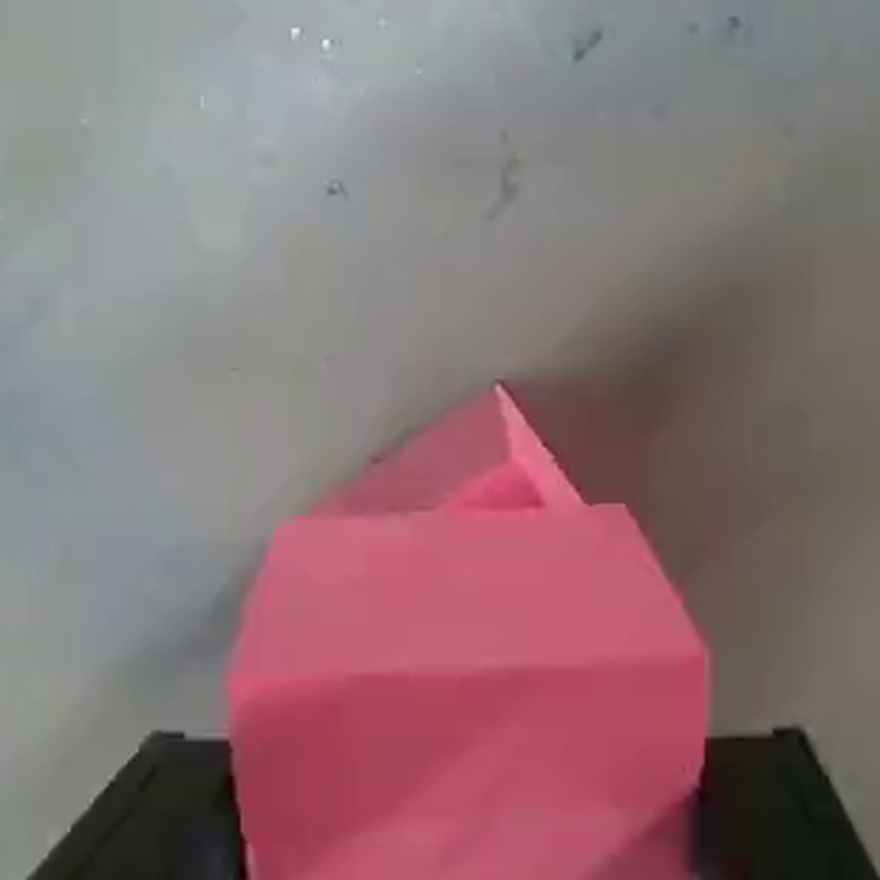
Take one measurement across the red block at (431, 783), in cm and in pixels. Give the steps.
Physical size ≈ 5.7 cm
Edge pixels: (239, 794), (700, 768)
Size in pixels = √((700 − 239)² + (794 − 768)²) = 462 px
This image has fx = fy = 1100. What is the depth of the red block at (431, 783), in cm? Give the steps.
Depth = focal length × physical size / size in pixels = 1100 × 5.7 / 462 = 13.6 cm
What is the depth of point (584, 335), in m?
0.251
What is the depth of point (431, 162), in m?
0.240
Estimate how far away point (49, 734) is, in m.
0.265
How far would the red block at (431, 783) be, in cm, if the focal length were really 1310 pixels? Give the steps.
Depth = focal length × physical size / size in pixels = 1310 × 5.7 / 462 = 16.2 cm
